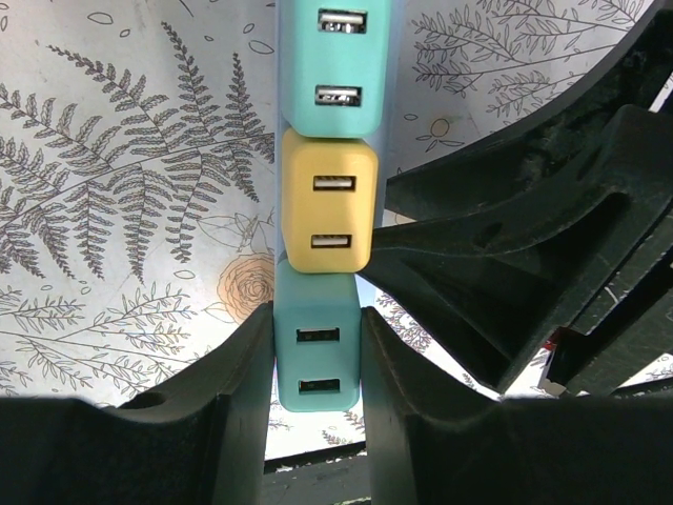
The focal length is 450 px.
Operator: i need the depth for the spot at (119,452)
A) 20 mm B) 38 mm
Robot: B)
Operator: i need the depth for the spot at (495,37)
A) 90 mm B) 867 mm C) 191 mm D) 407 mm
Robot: C)
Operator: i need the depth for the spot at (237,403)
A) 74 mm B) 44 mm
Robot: A)
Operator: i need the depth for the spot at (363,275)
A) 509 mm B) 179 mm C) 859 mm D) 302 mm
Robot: B)
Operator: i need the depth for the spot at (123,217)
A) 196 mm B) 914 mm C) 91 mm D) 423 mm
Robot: A)
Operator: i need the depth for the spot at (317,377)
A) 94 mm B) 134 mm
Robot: B)
